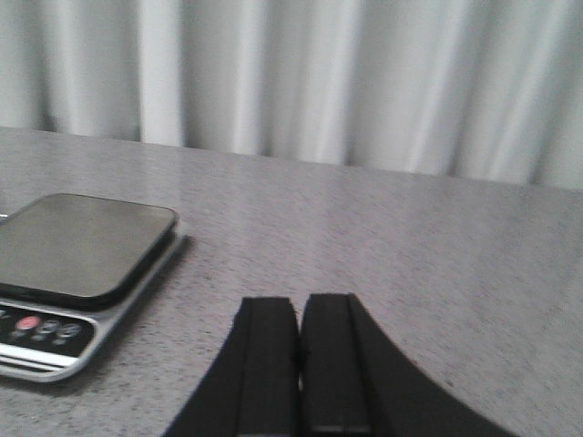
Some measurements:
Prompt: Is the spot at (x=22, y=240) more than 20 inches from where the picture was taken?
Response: no

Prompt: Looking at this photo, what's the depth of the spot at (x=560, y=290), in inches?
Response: approximately 17.2 inches

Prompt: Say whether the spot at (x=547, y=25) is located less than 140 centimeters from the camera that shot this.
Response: yes

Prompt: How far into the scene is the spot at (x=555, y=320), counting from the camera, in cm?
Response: approximately 39.6 centimeters

